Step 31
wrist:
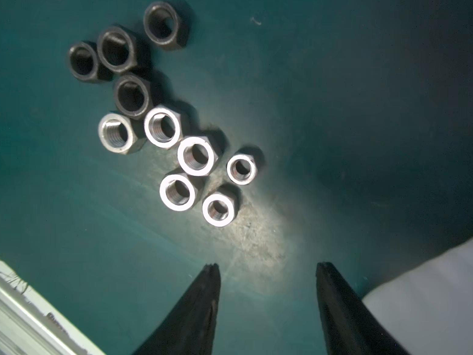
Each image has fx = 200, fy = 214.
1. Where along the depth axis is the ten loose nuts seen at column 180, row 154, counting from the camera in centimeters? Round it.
13
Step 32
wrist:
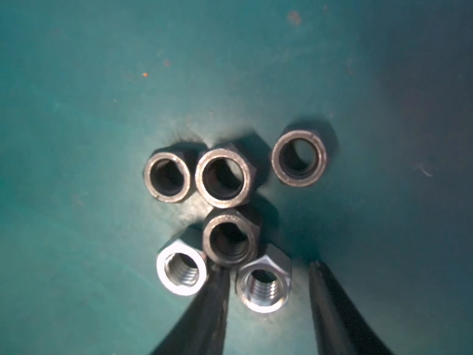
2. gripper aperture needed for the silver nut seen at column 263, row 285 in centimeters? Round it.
3
